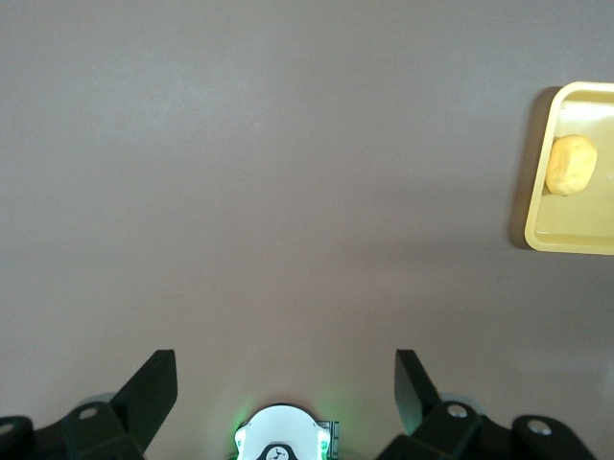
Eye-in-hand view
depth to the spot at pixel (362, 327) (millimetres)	682
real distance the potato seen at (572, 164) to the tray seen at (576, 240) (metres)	0.144
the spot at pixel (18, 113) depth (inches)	23.7
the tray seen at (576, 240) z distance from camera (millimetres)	630
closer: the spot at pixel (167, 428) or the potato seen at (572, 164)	potato seen at (572, 164)
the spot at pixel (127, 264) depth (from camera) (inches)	26.2
